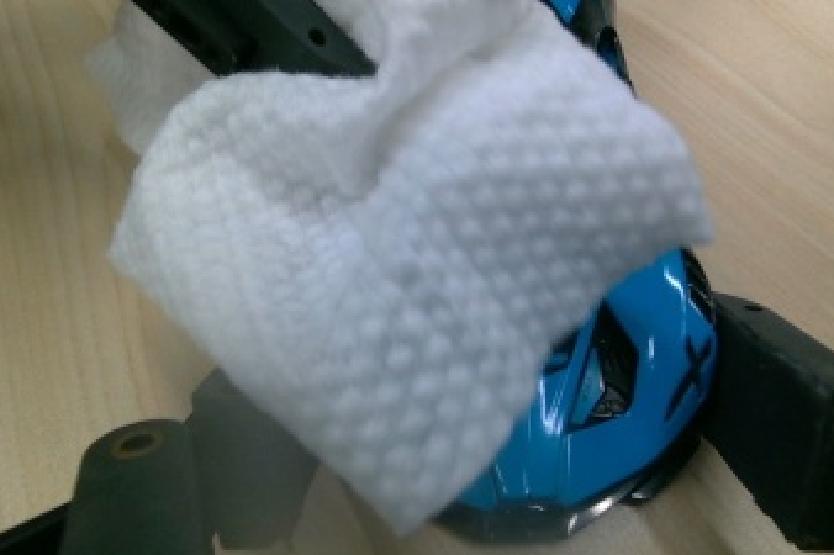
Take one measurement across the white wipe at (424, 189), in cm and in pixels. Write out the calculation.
Real span: about 7.1 cm
Edges: (237, 383), (571, 38)
Span in the image = sqrt((571 - 237)^2 + (383 - 38)^2) = 480 px
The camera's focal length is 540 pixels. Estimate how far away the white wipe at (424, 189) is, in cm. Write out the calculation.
Depth = focal length * real span / span in the image = 540 * 7.1 / 480 = 8.0 cm
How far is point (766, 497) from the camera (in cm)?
7.3
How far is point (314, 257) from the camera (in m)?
0.075
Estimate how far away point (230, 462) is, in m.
0.072
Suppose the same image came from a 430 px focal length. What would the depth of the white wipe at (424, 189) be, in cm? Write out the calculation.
Depth = focal length * real span / span in the image = 430 * 7.1 / 480 = 6.4 cm
